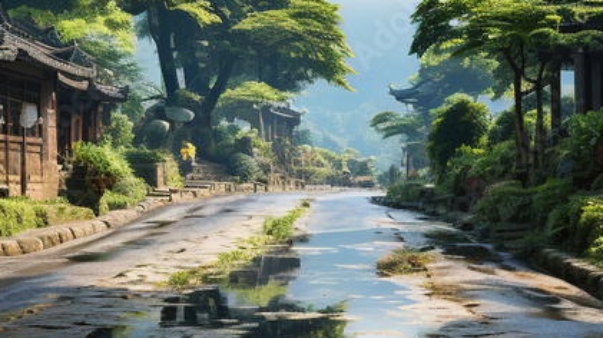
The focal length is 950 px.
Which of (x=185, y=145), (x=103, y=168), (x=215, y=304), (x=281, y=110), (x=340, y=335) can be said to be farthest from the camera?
(x=281, y=110)

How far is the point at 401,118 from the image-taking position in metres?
67.9

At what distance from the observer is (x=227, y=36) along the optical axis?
5573 centimetres

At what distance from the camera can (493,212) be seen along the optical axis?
21936mm

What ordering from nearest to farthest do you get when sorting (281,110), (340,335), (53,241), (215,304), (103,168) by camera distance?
(340,335), (215,304), (53,241), (103,168), (281,110)

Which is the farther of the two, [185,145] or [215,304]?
[185,145]

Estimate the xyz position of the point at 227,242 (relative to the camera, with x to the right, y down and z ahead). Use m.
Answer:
(-1.44, 1.43, 18.58)

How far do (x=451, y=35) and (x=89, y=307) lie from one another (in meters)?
14.9

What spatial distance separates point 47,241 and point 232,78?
46643 mm

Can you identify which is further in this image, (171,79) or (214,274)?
(171,79)

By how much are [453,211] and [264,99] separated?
3086 cm

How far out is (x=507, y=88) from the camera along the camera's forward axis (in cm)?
4115

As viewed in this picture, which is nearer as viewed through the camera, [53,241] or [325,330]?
[325,330]

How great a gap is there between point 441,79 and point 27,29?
39.9 metres

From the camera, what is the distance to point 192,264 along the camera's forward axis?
1459cm

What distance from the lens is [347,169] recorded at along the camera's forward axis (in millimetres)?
74958

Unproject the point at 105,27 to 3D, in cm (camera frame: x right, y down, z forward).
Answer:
(-892, -644, 4328)

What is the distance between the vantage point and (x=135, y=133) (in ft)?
180

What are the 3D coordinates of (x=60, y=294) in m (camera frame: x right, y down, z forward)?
(-2.75, 1.43, 11.02)

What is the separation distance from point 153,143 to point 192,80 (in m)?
6.05

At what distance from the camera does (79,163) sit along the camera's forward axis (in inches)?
1107

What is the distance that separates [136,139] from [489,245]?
3827 centimetres

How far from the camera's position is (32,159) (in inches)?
1182
